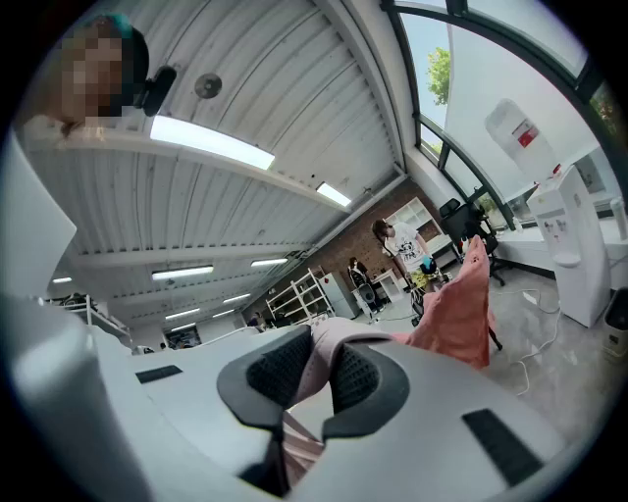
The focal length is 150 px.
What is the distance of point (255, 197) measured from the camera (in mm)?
2585

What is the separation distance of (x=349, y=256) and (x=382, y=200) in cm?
215.7

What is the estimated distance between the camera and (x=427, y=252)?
174.8 centimetres

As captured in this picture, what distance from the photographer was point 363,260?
485.6cm

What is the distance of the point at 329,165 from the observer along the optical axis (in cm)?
272.7

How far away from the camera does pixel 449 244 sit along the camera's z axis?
301.7 centimetres

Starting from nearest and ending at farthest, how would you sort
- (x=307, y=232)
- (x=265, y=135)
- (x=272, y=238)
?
(x=265, y=135)
(x=272, y=238)
(x=307, y=232)

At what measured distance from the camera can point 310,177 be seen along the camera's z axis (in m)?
2.82

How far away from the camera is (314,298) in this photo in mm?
5544

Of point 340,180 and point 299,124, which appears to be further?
point 340,180

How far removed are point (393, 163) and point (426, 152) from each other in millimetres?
1144

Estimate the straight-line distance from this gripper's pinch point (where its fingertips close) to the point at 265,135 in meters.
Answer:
2.35

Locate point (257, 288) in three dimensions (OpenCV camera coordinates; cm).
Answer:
(-267.0, 165.5, 637.1)

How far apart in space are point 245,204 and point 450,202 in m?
3.67

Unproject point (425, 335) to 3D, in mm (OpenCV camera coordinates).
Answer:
(578, 445, 626)

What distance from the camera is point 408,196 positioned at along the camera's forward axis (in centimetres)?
391.1

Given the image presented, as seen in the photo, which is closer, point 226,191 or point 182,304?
point 226,191

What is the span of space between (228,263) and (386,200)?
5.26 meters

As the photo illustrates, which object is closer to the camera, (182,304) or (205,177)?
(205,177)

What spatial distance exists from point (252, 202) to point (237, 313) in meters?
6.18

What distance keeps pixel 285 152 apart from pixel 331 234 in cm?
334.9

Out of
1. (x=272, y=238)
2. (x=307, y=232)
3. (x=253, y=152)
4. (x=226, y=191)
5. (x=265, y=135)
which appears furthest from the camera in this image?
(x=307, y=232)

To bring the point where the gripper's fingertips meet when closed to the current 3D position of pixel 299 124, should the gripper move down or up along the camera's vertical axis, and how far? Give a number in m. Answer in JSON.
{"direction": "up", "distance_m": 1.861}

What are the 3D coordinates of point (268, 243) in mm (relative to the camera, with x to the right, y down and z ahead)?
(-1467, -262, 4396)

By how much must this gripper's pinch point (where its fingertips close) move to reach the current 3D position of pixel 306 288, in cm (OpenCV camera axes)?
(-38.2, 137.5, 559.3)

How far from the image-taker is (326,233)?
5.47 metres

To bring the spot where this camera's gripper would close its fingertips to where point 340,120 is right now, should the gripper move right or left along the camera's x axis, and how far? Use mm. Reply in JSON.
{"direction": "right", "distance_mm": 376}
